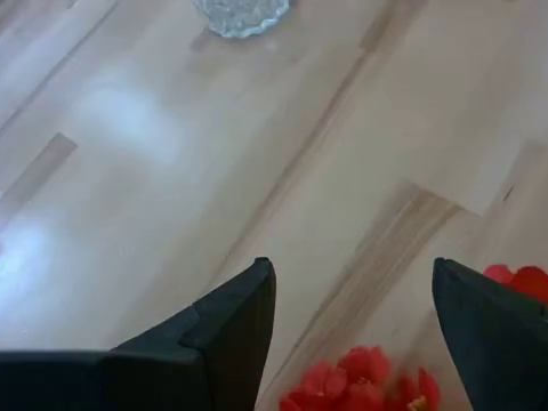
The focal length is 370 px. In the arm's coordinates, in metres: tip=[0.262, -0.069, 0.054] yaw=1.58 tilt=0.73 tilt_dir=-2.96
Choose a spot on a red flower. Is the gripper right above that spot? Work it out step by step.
Red flower: at (418, 394)
Spot straight below the gripper: (366, 302)
Error right in the image ≈ 0.020 m
Error up in the image ≈ -0.039 m
Image right, in the arm's axes = (cos(yaw), sin(yaw)) = (cos(1.58), sin(1.58)) = (-0.009, 1.000)
Image up, in the arm's axes = (-sin(yaw), cos(yaw)) = (-1.000, -0.009)
Move = error right · image right + error up · image up = 0.020 · (-0.009, 1.000) + (-0.039) · (-1.000, -0.009) = (0.039, 0.020) m
Goal = tip + move = (0.262, -0.069) + (0.039, 0.020) = (0.301, -0.049) m
Length of the move = √(0.039² + 0.020²) = 0.044 m
Lined up (within 0.02 m)? 0.044 ≥ 0.02, so no
